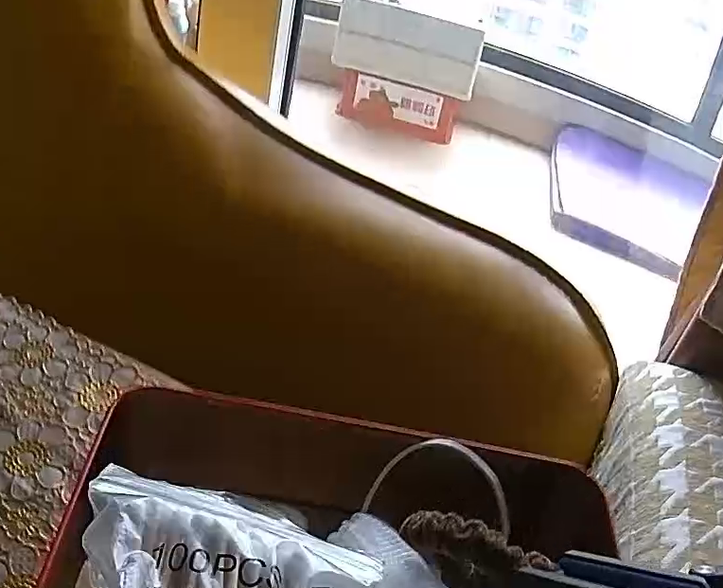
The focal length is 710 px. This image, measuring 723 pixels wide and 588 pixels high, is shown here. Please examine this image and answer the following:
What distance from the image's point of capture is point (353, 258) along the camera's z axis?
1.823ft

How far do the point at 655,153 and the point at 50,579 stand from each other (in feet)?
7.724

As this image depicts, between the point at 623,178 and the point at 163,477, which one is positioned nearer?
the point at 163,477

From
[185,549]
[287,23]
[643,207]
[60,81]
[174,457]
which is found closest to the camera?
[185,549]

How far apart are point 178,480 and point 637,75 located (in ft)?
7.460

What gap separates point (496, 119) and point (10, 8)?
1.858 meters

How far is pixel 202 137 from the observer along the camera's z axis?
1.855 feet

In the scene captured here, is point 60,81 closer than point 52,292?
Yes

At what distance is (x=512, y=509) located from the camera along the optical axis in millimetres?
251

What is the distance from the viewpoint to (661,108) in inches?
85.10

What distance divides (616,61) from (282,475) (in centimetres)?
223.4

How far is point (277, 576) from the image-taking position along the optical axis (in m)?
0.144

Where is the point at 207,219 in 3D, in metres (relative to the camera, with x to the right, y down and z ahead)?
(-0.121, -0.062, 0.560)

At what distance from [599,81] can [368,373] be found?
194.7cm

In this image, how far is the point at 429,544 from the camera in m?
0.203

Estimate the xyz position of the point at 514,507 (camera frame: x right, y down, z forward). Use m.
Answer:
(0.058, 0.076, 0.251)

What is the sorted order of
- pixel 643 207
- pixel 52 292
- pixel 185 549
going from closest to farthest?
pixel 185 549 → pixel 52 292 → pixel 643 207

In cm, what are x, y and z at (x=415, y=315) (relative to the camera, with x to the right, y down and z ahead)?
(4.3, 1.6, 55.6)

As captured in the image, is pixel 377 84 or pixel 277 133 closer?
pixel 277 133

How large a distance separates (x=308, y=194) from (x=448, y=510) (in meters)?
0.367

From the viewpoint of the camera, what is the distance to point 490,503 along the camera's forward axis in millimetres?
244

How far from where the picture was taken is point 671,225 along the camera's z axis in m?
1.933

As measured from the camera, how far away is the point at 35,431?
28.4cm
